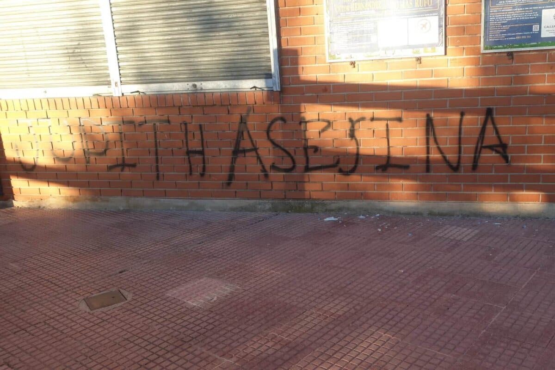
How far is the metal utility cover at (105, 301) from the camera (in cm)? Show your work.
Edges: (85, 304), (125, 294)
Physical size ≈ 36.0 cm
Apparent size = √((125 - 85)² + (304 - 294)²) = 41 px
Focal length ≈ 490 px
Depth = focal length · physical size / apparent size = 490 · 36.0 / 41 = 430.2 cm
